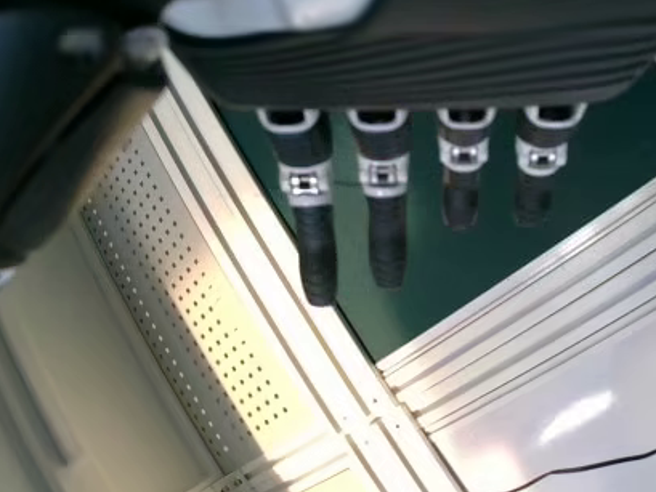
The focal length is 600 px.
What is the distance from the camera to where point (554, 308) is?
2.065 ft

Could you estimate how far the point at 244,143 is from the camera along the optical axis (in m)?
0.815

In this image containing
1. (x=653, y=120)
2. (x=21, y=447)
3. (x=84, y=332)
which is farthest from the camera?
(x=84, y=332)

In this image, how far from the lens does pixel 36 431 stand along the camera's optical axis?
0.772m

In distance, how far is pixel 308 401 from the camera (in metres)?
0.799

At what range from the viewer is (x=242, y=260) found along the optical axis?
81.9cm

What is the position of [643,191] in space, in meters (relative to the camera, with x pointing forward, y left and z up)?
(0.555, -0.317, 0.058)

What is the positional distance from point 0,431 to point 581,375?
74.1 cm

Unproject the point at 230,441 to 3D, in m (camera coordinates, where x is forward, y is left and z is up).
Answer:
(0.914, 0.158, -0.303)

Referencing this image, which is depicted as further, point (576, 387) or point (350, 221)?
point (350, 221)

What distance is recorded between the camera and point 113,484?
0.807 m

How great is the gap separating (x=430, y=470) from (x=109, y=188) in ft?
2.181

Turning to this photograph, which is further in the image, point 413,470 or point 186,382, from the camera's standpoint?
point 186,382

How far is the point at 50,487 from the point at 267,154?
1.755ft

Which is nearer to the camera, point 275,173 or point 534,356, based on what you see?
point 534,356

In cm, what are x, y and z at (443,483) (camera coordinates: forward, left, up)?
(72.5, -14.2, -30.4)

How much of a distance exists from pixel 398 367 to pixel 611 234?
12.49 inches

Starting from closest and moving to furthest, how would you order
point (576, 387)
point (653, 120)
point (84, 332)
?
point (653, 120), point (576, 387), point (84, 332)

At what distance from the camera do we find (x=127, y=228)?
0.962m

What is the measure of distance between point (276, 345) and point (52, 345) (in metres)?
0.352

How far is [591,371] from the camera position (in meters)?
0.617

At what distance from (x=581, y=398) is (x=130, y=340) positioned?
700 millimetres

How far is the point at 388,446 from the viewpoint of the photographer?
2.481ft
